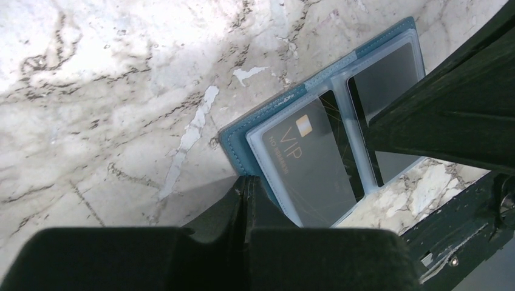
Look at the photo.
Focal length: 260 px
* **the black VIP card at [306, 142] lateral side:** right
